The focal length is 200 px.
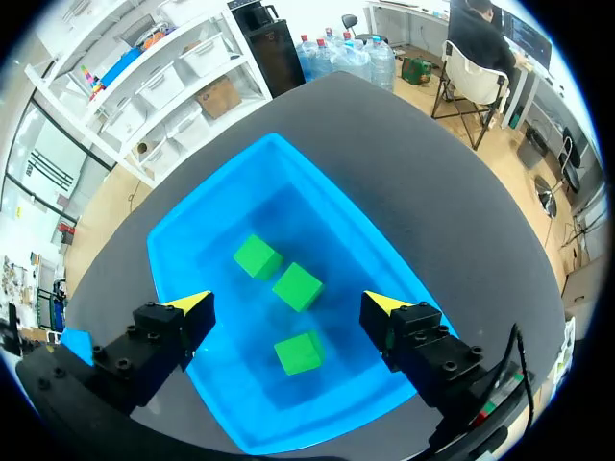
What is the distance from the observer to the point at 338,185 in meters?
0.22

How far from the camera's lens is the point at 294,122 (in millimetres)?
279

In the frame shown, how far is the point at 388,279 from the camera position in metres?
0.14

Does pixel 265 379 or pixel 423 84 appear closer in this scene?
pixel 265 379

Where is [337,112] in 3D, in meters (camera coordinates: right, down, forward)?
(0.062, -0.166, 0.265)

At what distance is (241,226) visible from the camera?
0.22 metres

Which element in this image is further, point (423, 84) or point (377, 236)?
point (423, 84)

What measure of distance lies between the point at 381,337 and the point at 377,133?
240 mm

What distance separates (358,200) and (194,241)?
7.23 inches

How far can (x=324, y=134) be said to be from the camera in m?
0.25

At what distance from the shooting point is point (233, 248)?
21.5 centimetres

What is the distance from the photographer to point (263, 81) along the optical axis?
3.753ft

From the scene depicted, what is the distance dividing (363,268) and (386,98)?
26.6 cm

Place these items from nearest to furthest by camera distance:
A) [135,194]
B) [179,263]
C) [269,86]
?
[179,263] → [269,86] → [135,194]

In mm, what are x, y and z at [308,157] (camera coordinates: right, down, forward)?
(16, -84, 243)

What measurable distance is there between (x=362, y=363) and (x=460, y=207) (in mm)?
187

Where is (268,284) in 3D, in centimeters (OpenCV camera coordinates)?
(-2.7, 5.8, 19.1)

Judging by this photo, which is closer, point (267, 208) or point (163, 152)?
point (267, 208)

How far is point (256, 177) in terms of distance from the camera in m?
0.20

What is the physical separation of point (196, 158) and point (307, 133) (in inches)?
7.70

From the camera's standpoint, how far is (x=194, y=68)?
81.5 cm

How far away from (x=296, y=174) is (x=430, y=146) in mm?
180

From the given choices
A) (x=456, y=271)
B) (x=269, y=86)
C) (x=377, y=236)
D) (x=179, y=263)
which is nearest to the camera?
(x=377, y=236)
